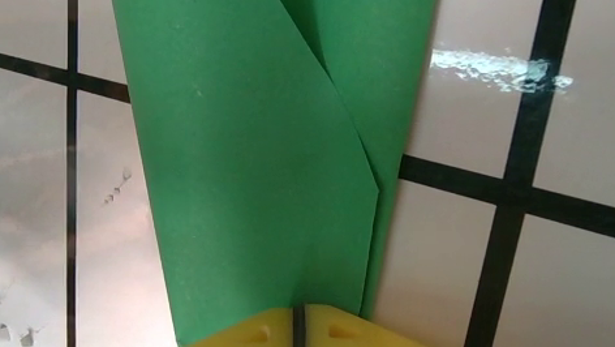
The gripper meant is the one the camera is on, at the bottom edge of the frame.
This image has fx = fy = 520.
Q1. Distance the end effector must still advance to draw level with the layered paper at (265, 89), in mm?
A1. 15 mm

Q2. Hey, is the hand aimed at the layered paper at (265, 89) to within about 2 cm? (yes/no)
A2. no

